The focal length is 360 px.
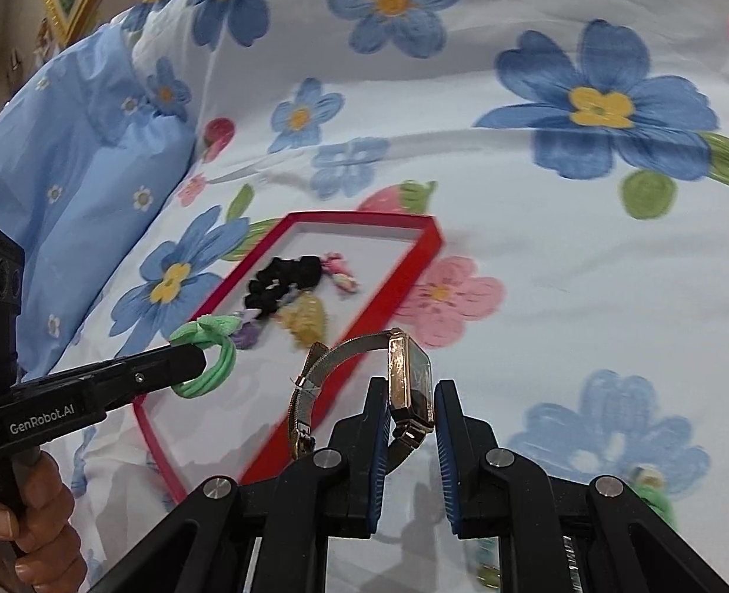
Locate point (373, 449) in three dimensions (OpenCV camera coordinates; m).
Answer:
(0.002, 0.038, 0.084)

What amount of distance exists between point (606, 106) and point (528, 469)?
0.405m

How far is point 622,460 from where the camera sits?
0.437ft

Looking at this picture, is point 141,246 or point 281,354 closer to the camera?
point 281,354

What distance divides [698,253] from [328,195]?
0.398 meters

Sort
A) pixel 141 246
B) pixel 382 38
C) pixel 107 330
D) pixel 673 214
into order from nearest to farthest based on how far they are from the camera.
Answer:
pixel 673 214 → pixel 382 38 → pixel 107 330 → pixel 141 246

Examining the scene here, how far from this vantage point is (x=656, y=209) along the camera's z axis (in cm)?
20.8

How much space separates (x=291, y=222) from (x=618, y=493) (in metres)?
0.416

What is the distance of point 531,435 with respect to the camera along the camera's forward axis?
16.6cm

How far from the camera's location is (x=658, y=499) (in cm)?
10.4

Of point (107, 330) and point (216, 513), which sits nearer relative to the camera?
point (216, 513)

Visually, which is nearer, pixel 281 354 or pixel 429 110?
pixel 281 354

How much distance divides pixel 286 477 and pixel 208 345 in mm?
129

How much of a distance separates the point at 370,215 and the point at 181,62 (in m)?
0.599

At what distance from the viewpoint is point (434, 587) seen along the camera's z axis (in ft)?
0.433

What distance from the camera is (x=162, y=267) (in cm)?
51.9

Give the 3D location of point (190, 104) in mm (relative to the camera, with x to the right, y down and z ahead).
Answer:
(-385, -405, 636)

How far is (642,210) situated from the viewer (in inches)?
8.40

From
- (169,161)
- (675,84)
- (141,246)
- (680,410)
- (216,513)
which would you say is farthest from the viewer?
(169,161)

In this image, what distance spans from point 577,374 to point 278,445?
18.1 centimetres

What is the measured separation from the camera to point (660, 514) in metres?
0.099

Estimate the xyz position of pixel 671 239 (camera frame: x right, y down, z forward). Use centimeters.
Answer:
(21.7, -4.1, 18.8)

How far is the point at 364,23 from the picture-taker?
0.390 meters
